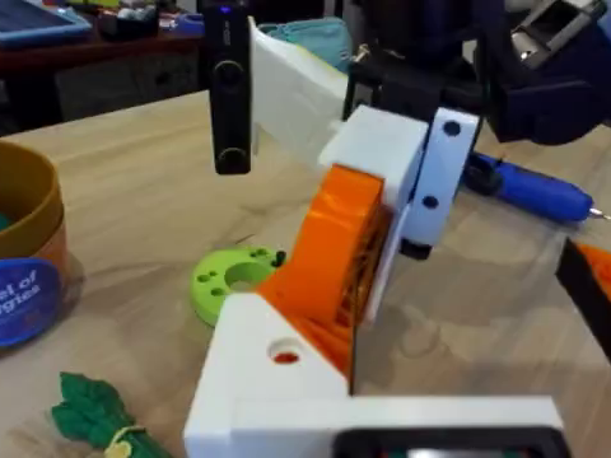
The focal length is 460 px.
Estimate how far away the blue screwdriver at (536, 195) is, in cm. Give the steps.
Real size ~ 4.5 cm
Edge pixels: (531, 211), (544, 174)
Size in pixels = sqrt((544 - 531)**2 + (211 - 174)**2) = 39 px
Depth = focal length * real size / size in pixels = 460 * 4.5 / 39 = 53.1 cm
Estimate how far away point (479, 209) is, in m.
0.54
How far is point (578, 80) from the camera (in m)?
0.27
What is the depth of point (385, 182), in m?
0.15
